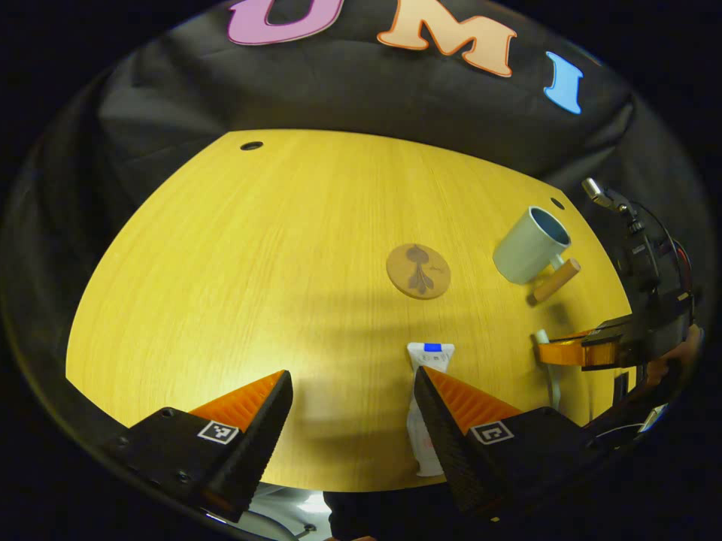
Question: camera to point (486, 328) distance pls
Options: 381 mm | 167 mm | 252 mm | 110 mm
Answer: 252 mm

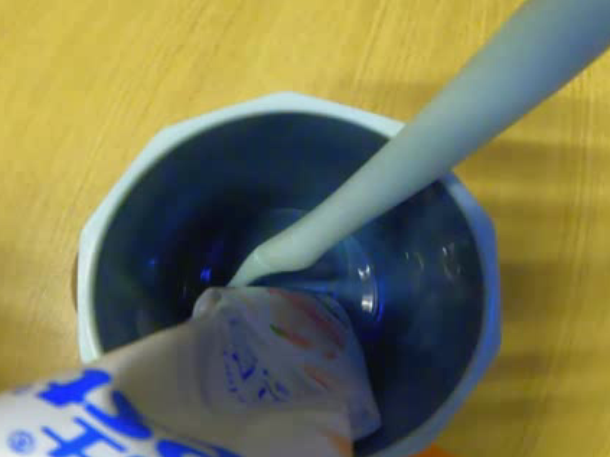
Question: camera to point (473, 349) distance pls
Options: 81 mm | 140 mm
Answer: 81 mm

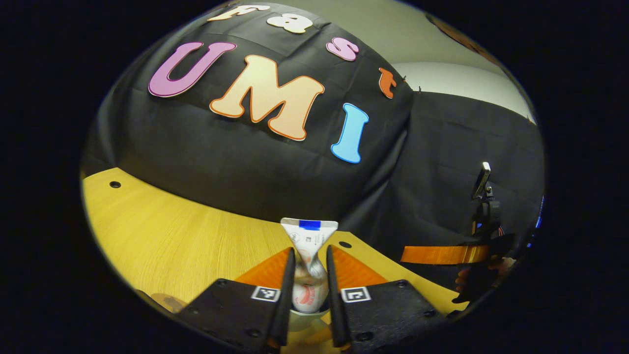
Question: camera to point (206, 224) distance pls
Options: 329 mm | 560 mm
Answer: 329 mm

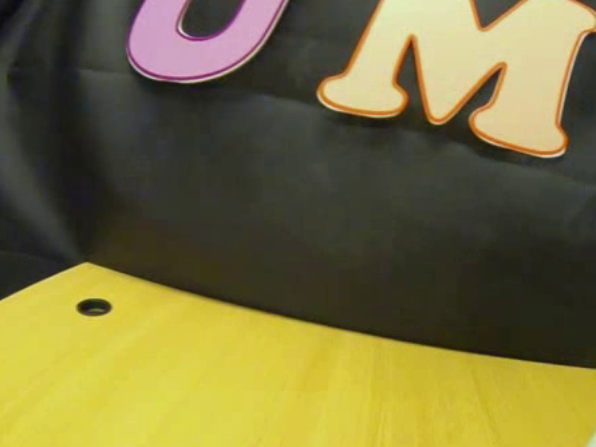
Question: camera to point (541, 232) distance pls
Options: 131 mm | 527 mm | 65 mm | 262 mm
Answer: 527 mm

